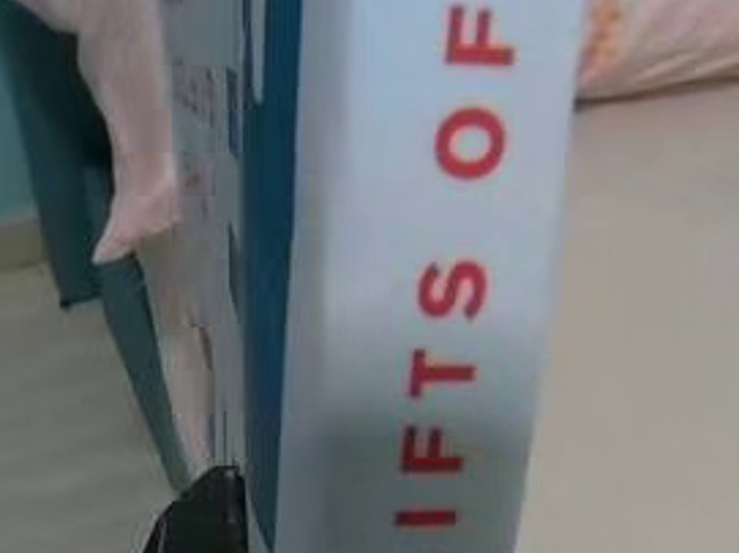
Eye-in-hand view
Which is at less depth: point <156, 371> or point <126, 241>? point <126, 241>
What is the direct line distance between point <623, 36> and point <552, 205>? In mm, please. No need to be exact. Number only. 615
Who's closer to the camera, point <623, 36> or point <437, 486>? point <437, 486>
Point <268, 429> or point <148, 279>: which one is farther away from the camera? point <148, 279>
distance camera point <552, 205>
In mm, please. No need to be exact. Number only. 58
